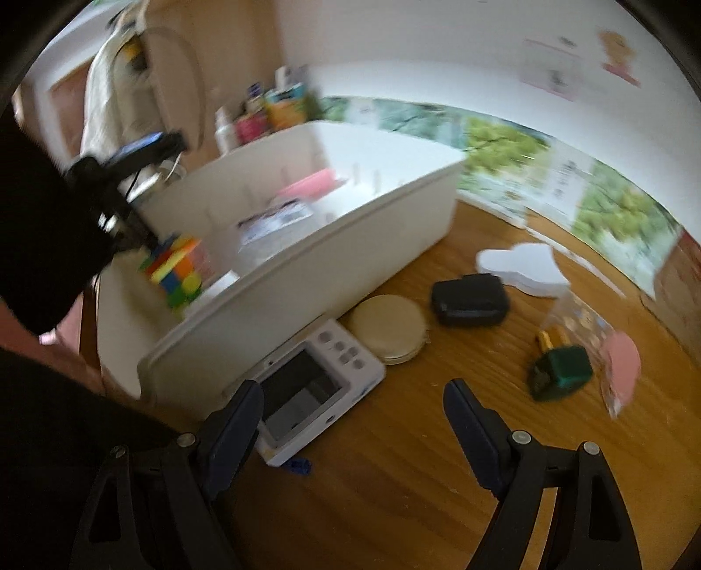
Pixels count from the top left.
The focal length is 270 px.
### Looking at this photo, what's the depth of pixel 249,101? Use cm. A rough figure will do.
37 cm

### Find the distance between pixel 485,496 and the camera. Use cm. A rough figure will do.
12 cm

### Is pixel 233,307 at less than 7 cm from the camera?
no

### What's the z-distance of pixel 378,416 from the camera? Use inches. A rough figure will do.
6 in

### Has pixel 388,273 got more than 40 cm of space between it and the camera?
no

